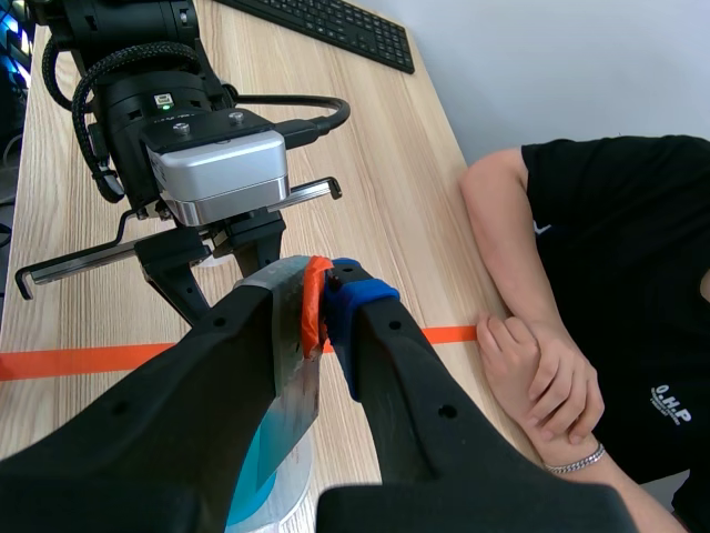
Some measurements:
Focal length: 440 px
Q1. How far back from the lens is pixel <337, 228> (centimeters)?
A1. 52.1 cm.

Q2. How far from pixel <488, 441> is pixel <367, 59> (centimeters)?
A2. 77.3 cm.

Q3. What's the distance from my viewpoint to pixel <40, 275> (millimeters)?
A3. 200 mm.

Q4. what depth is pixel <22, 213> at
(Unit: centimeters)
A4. 35.5 cm.

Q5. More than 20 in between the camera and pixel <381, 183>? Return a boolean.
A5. True

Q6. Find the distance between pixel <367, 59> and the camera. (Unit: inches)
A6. 29.0 in.

